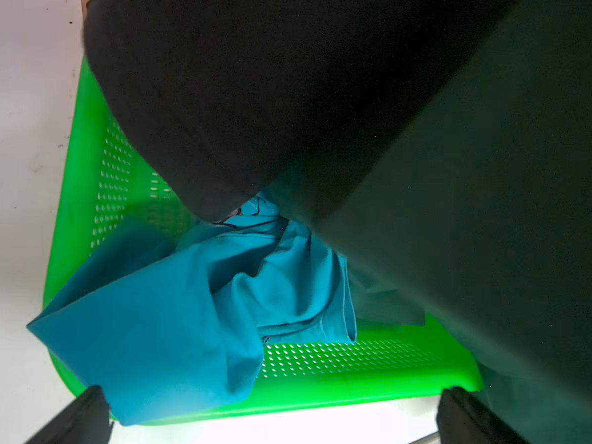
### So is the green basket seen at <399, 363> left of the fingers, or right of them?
right

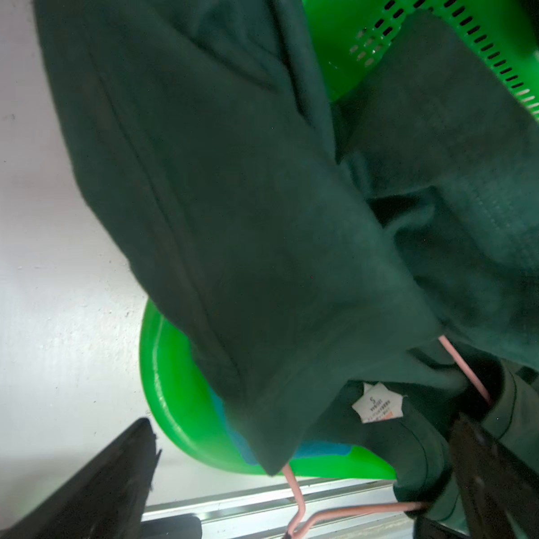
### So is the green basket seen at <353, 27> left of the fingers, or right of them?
right

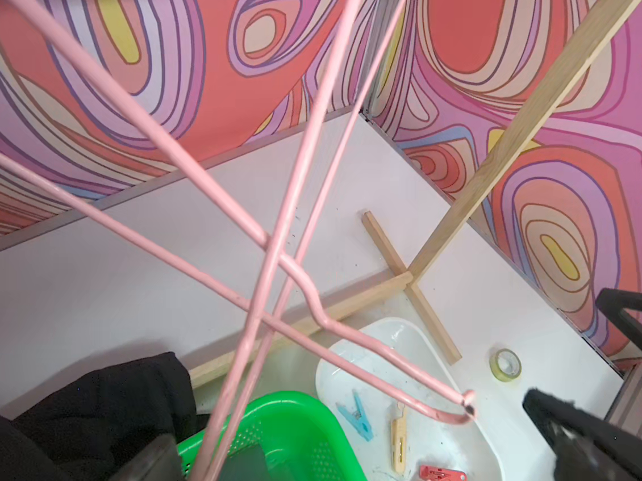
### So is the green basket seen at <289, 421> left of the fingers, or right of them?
left

